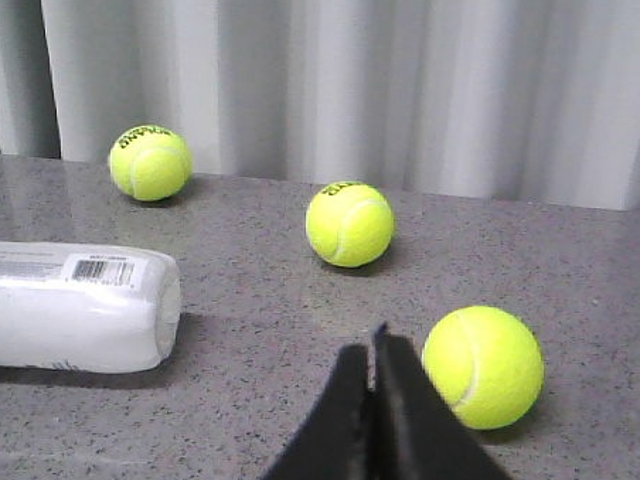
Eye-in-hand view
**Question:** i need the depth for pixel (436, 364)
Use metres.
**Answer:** The camera is 0.383 m from pixel (436, 364).

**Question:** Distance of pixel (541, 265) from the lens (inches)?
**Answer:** Somewhere near 22.2 in.

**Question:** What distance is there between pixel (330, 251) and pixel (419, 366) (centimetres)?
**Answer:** Best guess: 41.8 cm.

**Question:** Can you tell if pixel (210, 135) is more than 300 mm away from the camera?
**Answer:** Yes.

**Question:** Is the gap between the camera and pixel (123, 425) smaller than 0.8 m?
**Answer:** Yes.

